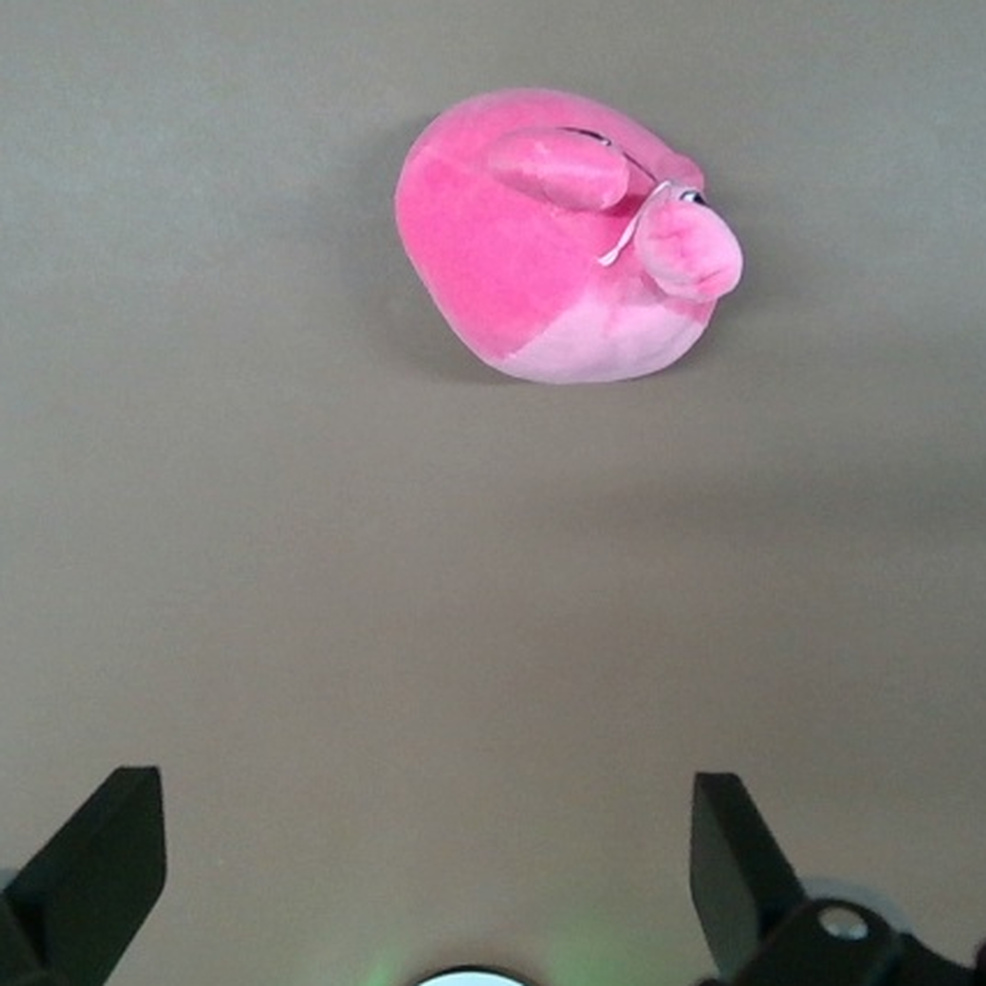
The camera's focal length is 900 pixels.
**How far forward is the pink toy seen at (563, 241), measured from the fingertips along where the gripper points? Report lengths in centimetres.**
27.1 centimetres in the pointing direction.

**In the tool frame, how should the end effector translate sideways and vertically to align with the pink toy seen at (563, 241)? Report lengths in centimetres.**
The gripper should go 4.6 centimetres to the right and 15.5 centimetres up.

